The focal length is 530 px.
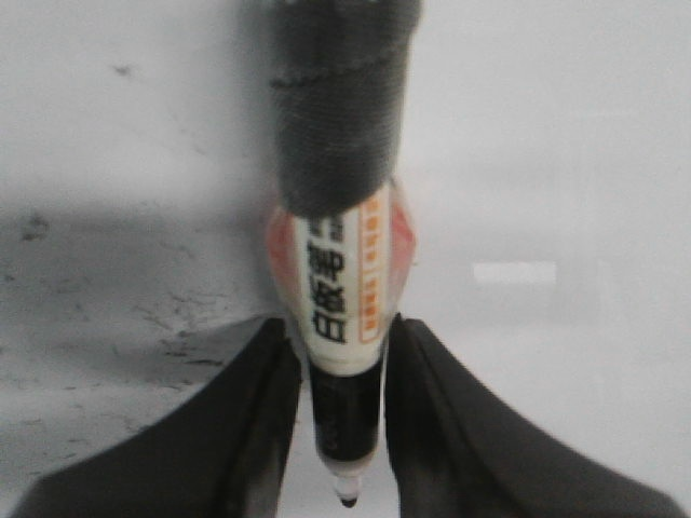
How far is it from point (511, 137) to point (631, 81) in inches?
0.88

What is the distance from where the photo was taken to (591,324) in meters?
0.132

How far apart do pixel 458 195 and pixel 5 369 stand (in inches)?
4.68

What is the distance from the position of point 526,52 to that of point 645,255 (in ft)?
0.190

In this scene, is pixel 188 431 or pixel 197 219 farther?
pixel 197 219

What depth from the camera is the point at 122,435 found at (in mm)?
151

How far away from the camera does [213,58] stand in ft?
0.299

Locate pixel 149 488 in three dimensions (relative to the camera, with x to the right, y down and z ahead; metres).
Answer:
(-0.022, 0.029, 0.061)

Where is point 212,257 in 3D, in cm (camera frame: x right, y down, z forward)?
(-2.9, 0.5, 11.6)

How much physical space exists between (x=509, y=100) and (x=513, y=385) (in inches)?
3.25

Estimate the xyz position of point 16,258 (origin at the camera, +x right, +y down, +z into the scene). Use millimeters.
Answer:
(-70, 5, 114)

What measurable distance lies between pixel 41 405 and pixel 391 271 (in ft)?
0.362

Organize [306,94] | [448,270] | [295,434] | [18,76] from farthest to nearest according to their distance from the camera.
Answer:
[295,434] → [448,270] → [18,76] → [306,94]

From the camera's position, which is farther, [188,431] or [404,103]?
[404,103]

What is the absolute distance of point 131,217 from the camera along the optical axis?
0.109 metres

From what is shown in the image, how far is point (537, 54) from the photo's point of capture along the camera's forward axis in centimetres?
9.2

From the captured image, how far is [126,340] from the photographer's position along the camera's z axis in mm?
130

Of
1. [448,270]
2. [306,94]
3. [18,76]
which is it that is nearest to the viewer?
[306,94]

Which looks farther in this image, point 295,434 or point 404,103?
point 295,434

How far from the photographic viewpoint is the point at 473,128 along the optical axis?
0.099 meters

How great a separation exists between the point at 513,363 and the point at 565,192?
5.2cm

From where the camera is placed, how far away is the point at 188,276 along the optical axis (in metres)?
0.119

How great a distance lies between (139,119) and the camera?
0.097 meters
